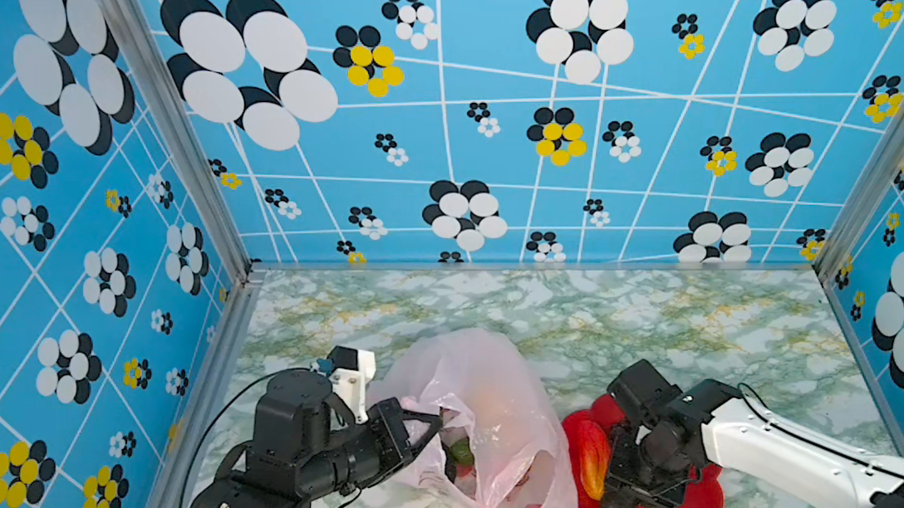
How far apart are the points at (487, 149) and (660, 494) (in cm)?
63.8
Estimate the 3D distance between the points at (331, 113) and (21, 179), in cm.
45.6
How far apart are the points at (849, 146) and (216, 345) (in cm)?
119.7
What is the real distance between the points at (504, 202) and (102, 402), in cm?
73.0
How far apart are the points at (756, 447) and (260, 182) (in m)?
0.946
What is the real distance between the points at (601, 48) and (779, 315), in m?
0.589
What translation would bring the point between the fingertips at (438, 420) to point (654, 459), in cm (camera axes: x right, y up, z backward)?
25.6, -5.0, -2.0
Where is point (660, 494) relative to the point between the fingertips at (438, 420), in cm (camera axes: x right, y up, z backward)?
27.5, -10.4, -6.4
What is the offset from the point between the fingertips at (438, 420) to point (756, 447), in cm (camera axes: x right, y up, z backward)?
30.9, -0.3, 14.1
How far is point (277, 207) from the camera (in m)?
1.167
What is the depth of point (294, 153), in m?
1.074
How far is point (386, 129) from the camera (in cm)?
104.2
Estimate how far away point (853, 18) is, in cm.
89.6
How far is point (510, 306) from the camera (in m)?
1.168
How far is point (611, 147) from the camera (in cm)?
107.1
